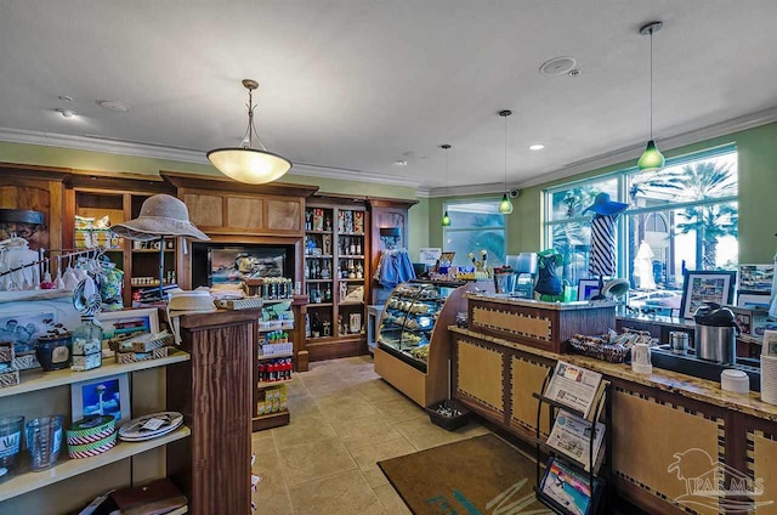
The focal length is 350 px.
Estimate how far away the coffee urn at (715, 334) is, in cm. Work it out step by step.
Opposite edges: (714, 302), (714, 363)
Real span ~ 33.2 cm
Span in pixels = 363 - 302 = 61 px
Depth = focal length * real span / span in pixels = 350 * 33.2 / 61 = 190.5 cm
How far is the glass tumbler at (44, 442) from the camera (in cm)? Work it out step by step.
Opposite edges: (43, 416), (43, 469)
Real span ~ 19.9 cm
Span in pixels = 469 - 416 = 53 px
Depth = focal length * real span / span in pixels = 350 * 19.9 / 53 = 131.4 cm
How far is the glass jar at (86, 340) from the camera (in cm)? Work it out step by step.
Opposite edges: (86, 316), (86, 370)
Real span ~ 22.7 cm
Span in pixels = 370 - 316 = 54 px
Depth = focal length * real span / span in pixels = 350 * 22.7 / 54 = 147.1 cm
